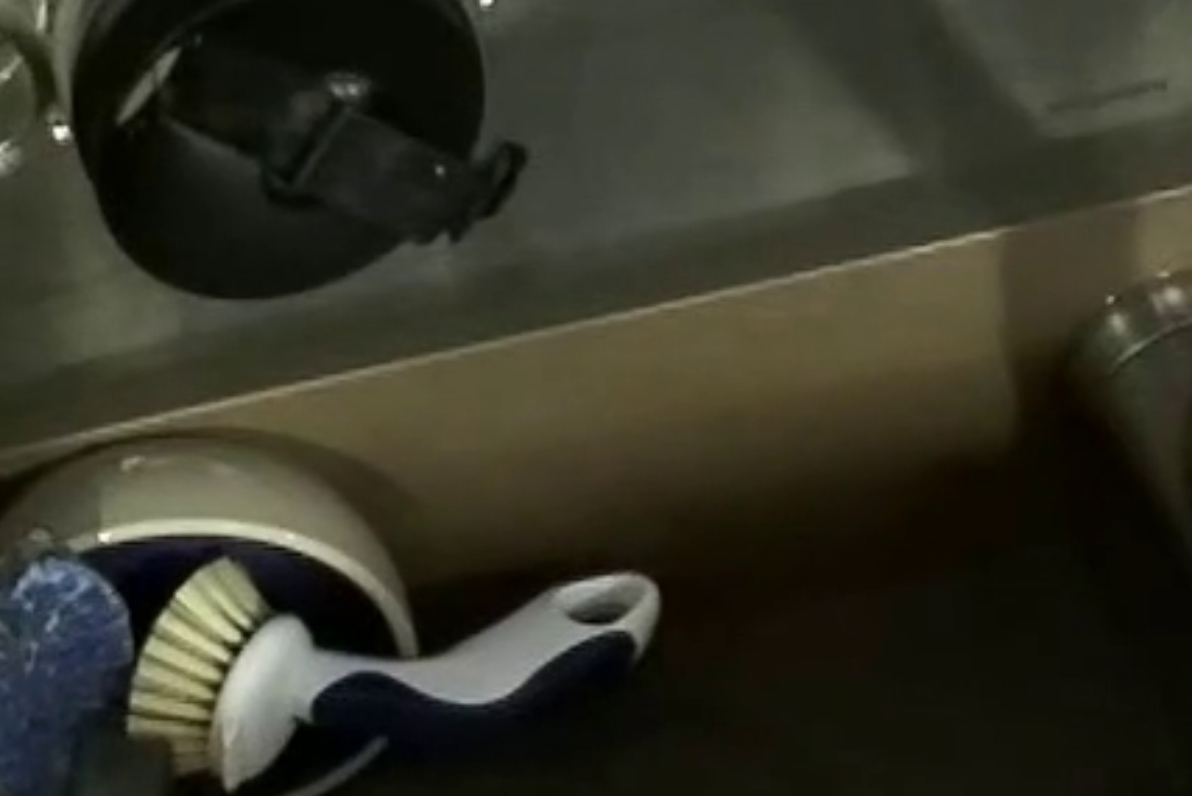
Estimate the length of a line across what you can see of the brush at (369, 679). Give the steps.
Physical size: about 12.7 cm
Edges: (139, 671), (593, 687)
Size in the image = sqrt((593 - 139)^2 + (687 - 671)^2) = 454 px
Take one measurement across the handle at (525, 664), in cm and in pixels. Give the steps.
Physical size: about 9.7 cm
Edges: (334, 728), (657, 620)
Size in the image = sqrt((657 - 334)^2 + (728 - 620)^2) = 341 px
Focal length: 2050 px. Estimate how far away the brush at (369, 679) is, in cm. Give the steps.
Depth = focal length * physical size / size in the image = 2050 * 12.7 / 454 = 57.3 cm
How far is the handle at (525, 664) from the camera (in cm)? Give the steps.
Depth = focal length * physical size / size in the image = 2050 * 9.7 / 341 = 58.3 cm
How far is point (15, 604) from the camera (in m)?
0.514
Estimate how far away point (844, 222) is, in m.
0.554
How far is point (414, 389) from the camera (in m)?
0.557
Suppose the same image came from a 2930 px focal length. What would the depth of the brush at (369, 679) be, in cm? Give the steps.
Depth = focal length * physical size / size in the image = 2930 * 12.7 / 454 = 82.0 cm
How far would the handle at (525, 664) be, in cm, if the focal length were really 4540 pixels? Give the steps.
Depth = focal length * physical size / size in the image = 4540 * 9.7 / 341 = 129.1 cm
